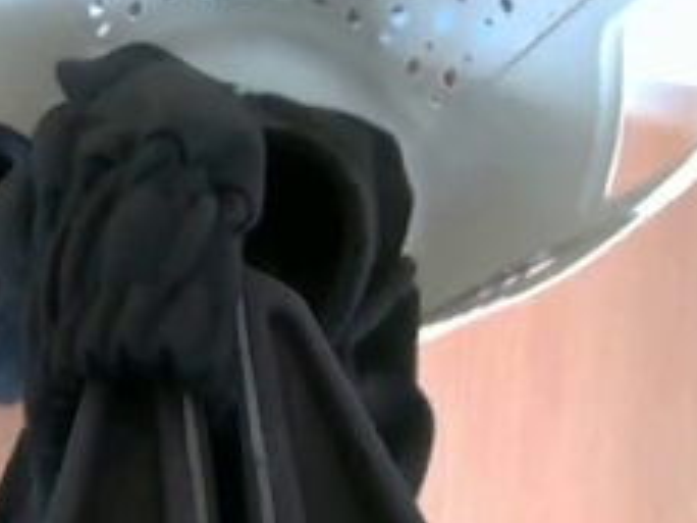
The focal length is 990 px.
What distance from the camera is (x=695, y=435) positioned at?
862 millimetres

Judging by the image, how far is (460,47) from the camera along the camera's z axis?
0.770 metres

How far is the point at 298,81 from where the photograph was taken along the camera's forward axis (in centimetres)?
85.0

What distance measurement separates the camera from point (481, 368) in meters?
0.850

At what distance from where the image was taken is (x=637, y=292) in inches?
35.05

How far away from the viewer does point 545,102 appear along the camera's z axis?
2.262ft

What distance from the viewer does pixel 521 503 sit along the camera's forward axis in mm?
824

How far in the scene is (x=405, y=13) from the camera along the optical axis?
790 mm

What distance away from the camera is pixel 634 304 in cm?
88.6
